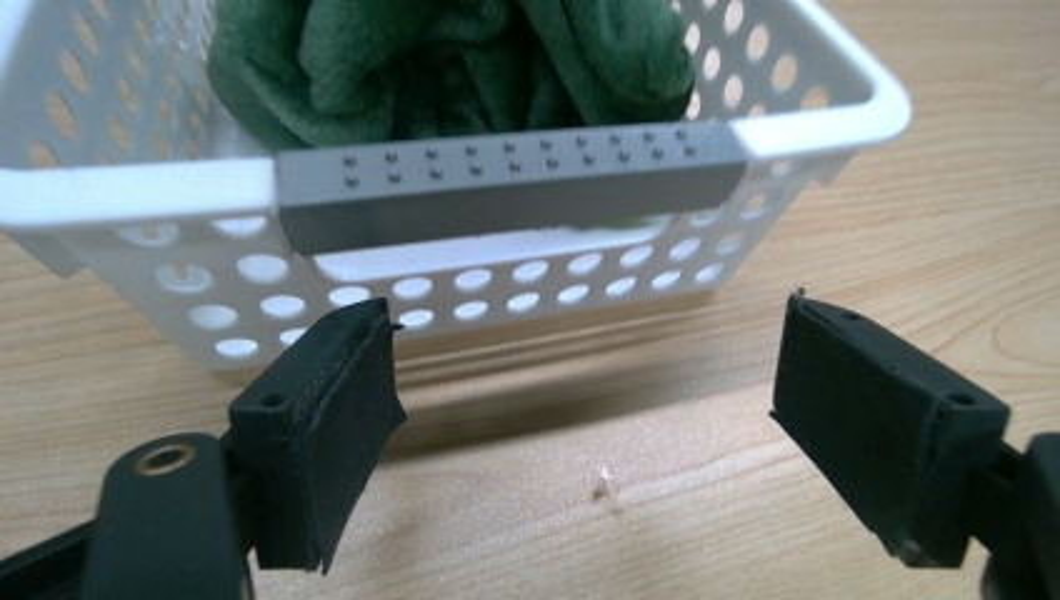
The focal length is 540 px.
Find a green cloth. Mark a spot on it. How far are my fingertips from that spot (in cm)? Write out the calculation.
Where the fingertips would meet: pixel (576, 336), depth ≈ 11.4 cm
Green cloth: pixel (336, 71), depth ≈ 13.9 cm
Ahead = object depth - fingertip depth = 13.9 - 11.4 = 2.5 cm
Right of the fingertips ≈ -6.0 cm
Down from the fingertips ≈ -6.7 cm
Total distance = √(ahead² + right² + down²) = √(2.5² + (-6.0)² + (-6.7)²) = 9.3 cm
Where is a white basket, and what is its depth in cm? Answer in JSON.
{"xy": [166, 208], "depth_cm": 7.9}
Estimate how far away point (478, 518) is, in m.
0.128
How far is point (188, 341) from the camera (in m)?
0.123
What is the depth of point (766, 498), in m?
0.138
